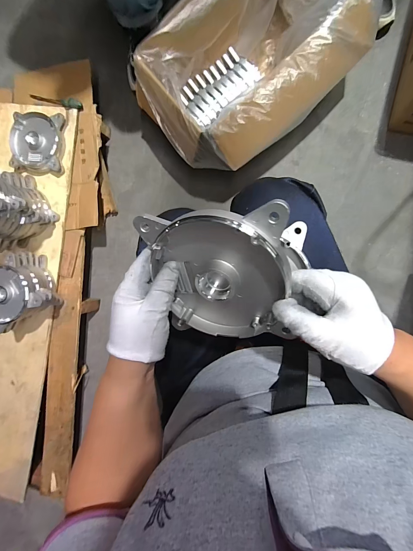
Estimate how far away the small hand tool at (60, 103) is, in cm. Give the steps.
Edges: (29, 96), (83, 106)
Actual size across the line of sight ≈ 14.0 cm
Size in pixels = √((83 - 29)² + (106 - 96)²) = 55 px
Focal length ≈ 260 px
Distance = focal length · actual size / size in pixels = 260 · 14.0 / 55 = 66.2 cm
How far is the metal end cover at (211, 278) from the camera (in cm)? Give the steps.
Edges: (133, 220), (287, 220)
Actual size across the line of sight ≈ 15.5 cm
Size in pixels = 287 - 133 = 154 px
Distance = focal length · actual size / size in pixels = 260 · 15.5 / 154 = 26.2 cm
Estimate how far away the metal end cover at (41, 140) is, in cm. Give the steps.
Edges: (37, 111), (37, 175)
Actual size across the line of sight ≈ 16.3 cm
Size in pixels = 175 - 111 = 64 px
Distance = focal length · actual size / size in pixels = 260 · 16.3 / 64 = 66.2 cm
